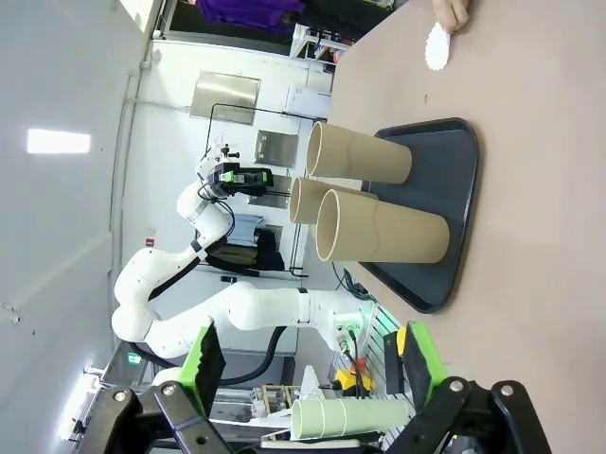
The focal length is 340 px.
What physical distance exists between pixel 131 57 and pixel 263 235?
2.657 m

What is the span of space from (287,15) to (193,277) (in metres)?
3.181

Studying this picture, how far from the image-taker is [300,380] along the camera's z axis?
13.394ft

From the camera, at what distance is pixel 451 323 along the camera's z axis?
39.3cm

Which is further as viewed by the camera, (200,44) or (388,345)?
(200,44)

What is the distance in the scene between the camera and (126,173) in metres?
3.754

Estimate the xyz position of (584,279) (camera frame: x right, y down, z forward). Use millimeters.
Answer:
(229, 36, 220)

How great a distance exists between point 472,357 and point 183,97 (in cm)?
416.9

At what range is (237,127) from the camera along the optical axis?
12.855 feet

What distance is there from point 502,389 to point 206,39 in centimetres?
448.2

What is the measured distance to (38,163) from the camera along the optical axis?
1.899 m

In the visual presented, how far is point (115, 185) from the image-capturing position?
3.606m

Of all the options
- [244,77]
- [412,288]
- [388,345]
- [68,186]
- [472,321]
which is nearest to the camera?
[472,321]

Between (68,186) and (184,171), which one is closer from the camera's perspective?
(68,186)

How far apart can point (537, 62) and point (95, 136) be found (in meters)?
3.559

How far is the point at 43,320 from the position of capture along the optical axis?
83.69 inches

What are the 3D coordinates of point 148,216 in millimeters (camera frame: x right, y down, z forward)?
(-1987, -257, 3928)

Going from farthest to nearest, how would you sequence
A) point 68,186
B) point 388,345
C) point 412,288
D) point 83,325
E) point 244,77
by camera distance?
1. point 244,77
2. point 83,325
3. point 68,186
4. point 388,345
5. point 412,288

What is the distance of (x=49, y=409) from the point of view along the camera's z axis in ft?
6.880

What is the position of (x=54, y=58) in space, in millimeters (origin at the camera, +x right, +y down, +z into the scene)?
(-1820, -1278, 1724)

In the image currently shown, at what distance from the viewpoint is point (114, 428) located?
0.073 metres

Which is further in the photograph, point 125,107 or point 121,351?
point 121,351

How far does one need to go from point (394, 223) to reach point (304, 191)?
221 millimetres
